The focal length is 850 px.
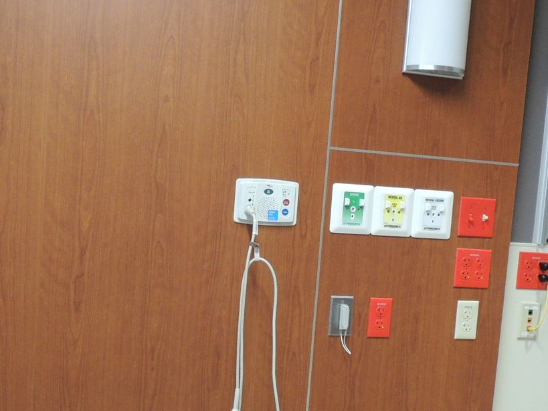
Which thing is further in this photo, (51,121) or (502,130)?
(502,130)

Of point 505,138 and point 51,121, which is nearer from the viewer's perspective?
point 51,121

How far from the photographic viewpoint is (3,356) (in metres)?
2.29

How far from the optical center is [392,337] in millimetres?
2633

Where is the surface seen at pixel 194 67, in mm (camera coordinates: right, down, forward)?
(-225, -385, 2427)

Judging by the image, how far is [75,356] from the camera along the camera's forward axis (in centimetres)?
235

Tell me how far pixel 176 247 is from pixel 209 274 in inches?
5.0

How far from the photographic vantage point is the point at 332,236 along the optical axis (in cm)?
256

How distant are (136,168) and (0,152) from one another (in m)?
0.37

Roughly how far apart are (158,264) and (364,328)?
671 millimetres

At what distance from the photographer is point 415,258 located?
2.65 m

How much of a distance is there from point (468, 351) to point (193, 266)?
0.95 metres

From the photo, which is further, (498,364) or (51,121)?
(498,364)

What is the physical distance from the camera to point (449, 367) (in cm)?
270

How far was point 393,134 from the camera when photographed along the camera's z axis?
2.61 m

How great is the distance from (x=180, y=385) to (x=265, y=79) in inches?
36.1

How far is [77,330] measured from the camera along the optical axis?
7.71 ft

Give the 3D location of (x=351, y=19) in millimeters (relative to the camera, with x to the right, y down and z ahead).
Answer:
(226, -540, 2561)

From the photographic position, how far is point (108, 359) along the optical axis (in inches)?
93.6

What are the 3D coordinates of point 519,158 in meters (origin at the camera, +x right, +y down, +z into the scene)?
(0.79, -0.15, 2.79)

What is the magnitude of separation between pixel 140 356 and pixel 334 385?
2.01ft
